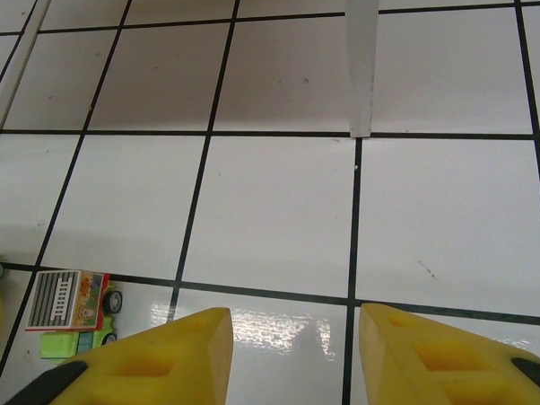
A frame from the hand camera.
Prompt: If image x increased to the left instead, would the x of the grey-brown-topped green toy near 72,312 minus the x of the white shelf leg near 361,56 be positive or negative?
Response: positive

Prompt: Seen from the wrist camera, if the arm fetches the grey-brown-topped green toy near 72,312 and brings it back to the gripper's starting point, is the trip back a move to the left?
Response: no

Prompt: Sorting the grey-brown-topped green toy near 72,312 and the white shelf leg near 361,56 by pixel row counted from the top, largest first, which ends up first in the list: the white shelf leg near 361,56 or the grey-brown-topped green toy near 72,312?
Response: the grey-brown-topped green toy

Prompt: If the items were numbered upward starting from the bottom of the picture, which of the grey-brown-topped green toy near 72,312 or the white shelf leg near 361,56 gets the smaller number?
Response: the grey-brown-topped green toy

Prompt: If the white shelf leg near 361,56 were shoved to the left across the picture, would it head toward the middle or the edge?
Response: the middle

